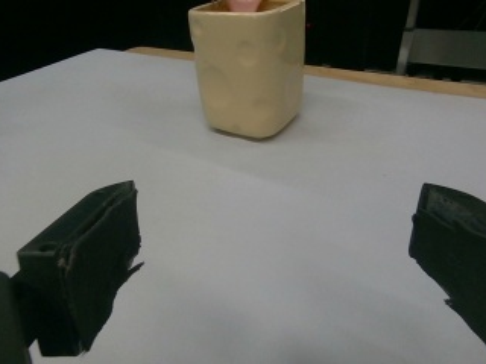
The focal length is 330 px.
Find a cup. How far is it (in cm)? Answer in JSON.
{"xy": [249, 67], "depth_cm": 26.5}
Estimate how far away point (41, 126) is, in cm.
37.6
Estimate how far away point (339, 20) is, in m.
1.642
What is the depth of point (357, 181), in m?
0.253
